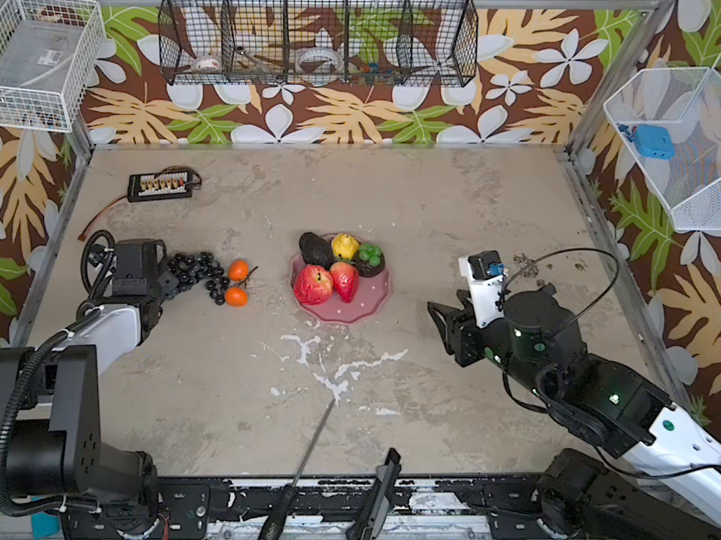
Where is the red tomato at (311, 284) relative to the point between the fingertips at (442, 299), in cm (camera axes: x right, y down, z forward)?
-18.9, 0.3, 15.5
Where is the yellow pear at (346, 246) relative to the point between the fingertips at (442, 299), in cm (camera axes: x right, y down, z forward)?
-12.2, -5.6, 23.5
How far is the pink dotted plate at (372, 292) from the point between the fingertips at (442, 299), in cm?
23.2
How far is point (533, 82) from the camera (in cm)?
112.6
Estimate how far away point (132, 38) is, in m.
1.032
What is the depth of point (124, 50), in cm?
105.3
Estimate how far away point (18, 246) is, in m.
0.992
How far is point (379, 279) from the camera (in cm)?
97.6
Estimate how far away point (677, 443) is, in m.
0.485
